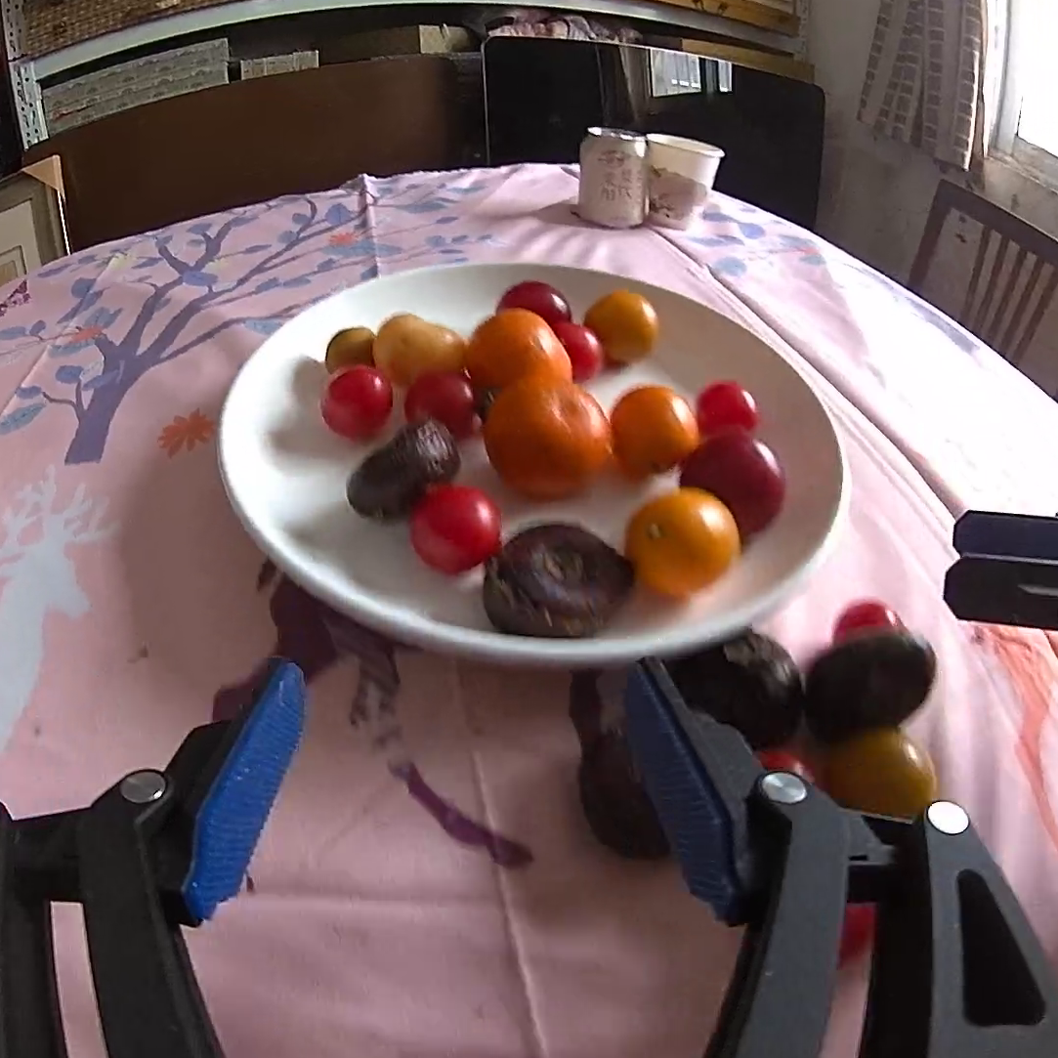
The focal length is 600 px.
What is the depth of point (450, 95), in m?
1.009
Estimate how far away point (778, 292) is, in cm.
39.6
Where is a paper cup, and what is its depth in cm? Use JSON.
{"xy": [679, 164], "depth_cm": 45.7}
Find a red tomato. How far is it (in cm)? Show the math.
Location: (457, 526)
Endpoints: (409, 529), (500, 529)
Size in pixels = 500 - 409 = 91 px
Actual size ≈ 2.9 cm
Distance = focal length × actual size / size in pixels = 600 × 2.9 / 91 = 19.1 cm
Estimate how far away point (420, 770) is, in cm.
16.2
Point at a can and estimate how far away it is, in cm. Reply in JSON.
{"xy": [609, 155], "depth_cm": 45.4}
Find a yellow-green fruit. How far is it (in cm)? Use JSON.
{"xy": [354, 345], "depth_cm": 26.3}
